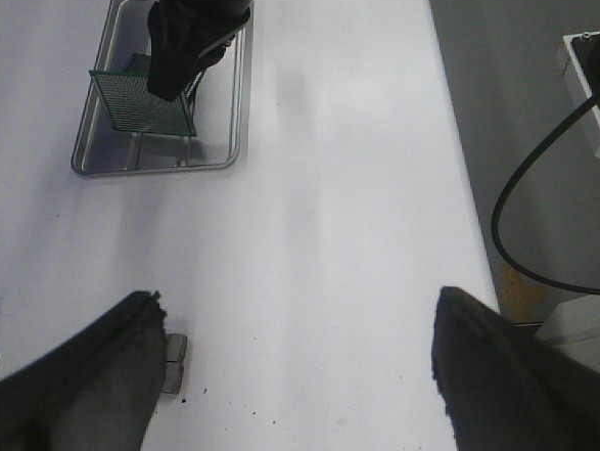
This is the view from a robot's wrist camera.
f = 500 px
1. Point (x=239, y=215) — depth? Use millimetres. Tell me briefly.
The camera is 401 millimetres from point (x=239, y=215).
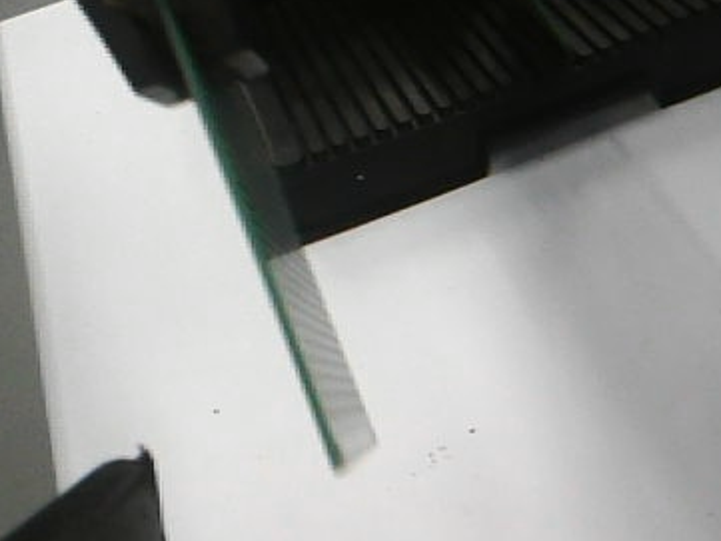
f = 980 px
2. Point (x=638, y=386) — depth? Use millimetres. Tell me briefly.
The camera is 340 millimetres from point (x=638, y=386).
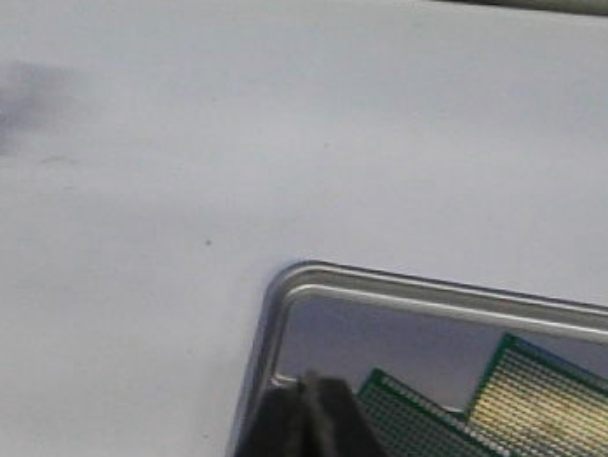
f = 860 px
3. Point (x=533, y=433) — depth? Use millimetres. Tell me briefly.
The camera is 301 millimetres from point (x=533, y=433).
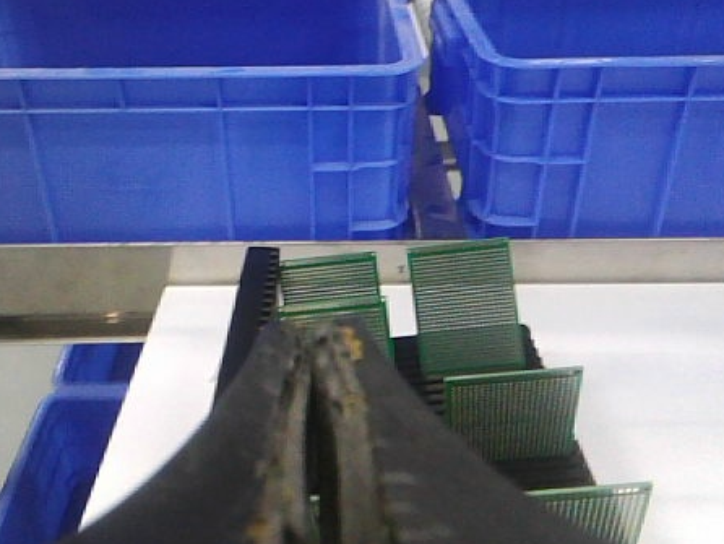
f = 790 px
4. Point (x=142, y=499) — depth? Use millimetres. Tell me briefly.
The camera is 70 millimetres from point (x=142, y=499).
